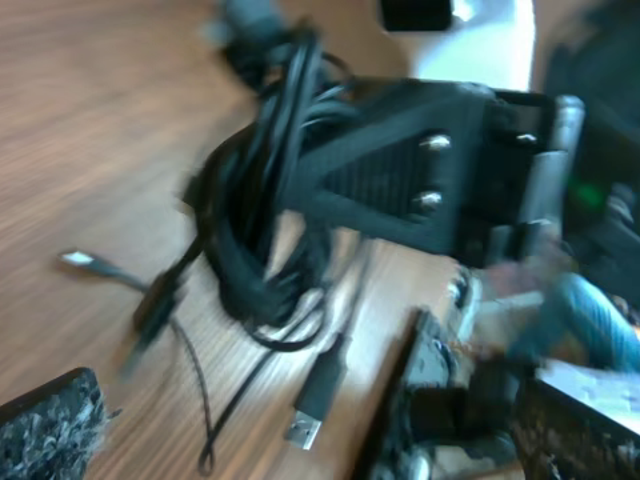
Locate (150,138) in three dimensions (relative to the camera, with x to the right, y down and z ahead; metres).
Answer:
(-0.140, -0.084, 0.352)

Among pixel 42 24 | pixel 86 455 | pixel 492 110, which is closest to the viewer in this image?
pixel 86 455

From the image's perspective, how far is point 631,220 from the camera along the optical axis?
215 millimetres

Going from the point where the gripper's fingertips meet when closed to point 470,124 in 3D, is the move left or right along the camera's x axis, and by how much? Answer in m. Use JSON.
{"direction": "right", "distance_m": 0.055}

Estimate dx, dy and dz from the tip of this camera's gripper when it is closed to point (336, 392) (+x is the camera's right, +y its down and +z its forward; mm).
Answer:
(19, 120, 341)

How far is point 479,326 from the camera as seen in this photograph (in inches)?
90.81

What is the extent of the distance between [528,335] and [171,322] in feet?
5.486

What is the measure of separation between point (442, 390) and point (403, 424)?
0.054 m

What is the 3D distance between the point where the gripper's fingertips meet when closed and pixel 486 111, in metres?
0.115

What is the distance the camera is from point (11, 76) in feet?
0.935

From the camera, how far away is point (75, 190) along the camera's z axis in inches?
11.72

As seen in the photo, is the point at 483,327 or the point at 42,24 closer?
the point at 42,24

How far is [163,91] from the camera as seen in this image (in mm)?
373

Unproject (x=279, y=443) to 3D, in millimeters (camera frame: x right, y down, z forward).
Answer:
(-35, 175, 370)

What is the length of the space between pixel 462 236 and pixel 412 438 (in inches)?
13.95

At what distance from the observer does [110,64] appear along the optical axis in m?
0.341

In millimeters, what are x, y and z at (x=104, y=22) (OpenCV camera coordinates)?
(-176, -178, 347)

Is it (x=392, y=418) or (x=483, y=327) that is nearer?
(x=392, y=418)

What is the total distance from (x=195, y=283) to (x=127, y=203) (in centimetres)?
8.1

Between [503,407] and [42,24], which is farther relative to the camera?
[503,407]

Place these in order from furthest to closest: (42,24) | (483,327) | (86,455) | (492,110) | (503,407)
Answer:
(483,327)
(503,407)
(42,24)
(492,110)
(86,455)

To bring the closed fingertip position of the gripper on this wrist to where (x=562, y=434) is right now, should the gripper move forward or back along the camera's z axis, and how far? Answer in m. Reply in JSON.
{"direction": "back", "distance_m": 0.017}

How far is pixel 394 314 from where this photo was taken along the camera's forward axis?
545 millimetres

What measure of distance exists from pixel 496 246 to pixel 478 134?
4.2 cm

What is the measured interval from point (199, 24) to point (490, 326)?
7.240 feet

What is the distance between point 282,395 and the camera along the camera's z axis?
1.260 ft

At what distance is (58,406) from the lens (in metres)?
0.078
